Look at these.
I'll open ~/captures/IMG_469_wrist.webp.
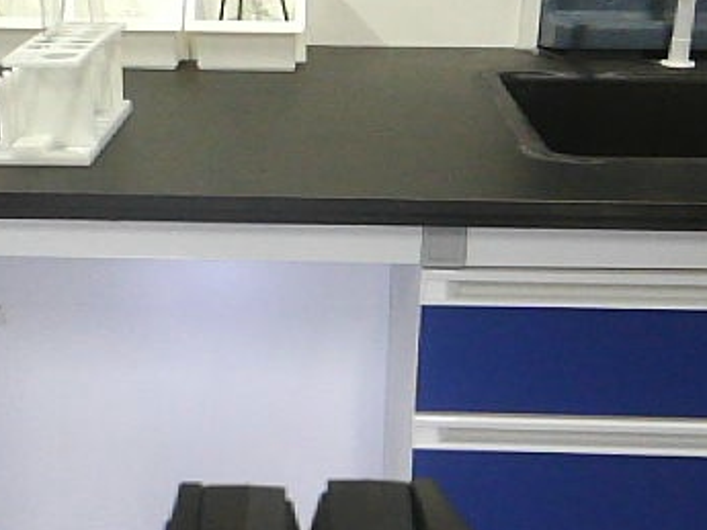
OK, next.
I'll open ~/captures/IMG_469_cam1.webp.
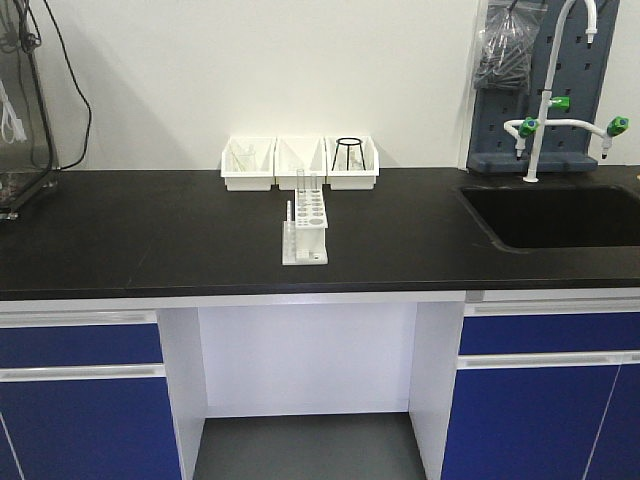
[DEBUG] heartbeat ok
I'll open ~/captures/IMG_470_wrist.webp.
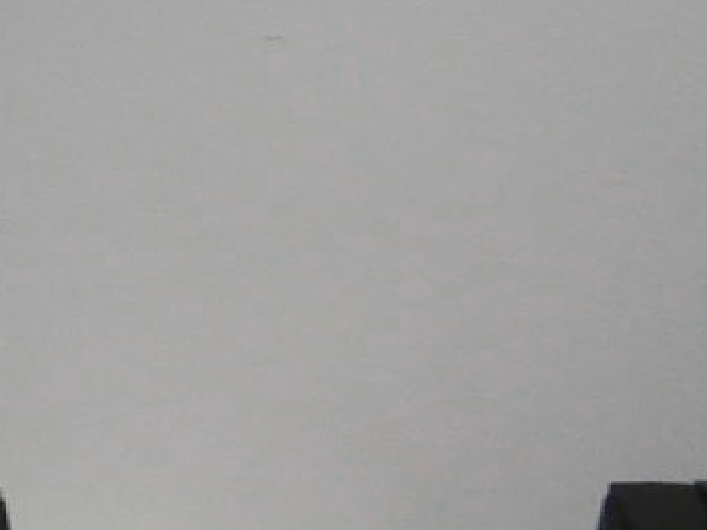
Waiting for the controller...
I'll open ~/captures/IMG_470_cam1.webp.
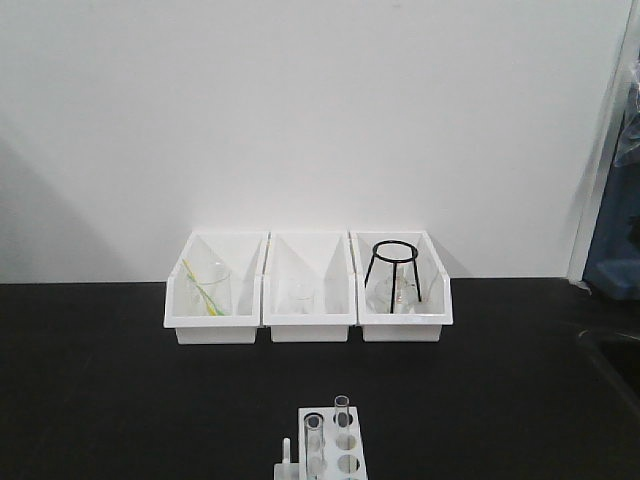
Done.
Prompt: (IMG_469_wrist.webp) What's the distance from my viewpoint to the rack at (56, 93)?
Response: It's roughly 93.3 centimetres from the lens.

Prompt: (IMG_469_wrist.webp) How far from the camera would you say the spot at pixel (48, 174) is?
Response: 89.5 centimetres from the camera.

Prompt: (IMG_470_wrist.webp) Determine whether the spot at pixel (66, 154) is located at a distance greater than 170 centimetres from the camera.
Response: Nope

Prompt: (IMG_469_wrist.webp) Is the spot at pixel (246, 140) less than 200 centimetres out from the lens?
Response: Yep

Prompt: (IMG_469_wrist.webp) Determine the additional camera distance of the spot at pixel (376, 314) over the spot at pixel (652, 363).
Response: 38.0 centimetres farther.

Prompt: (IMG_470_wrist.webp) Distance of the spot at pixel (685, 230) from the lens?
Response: Close to 73.6 centimetres.

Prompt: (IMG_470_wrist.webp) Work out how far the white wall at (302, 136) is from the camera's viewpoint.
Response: Somewhere near 74.6 centimetres.

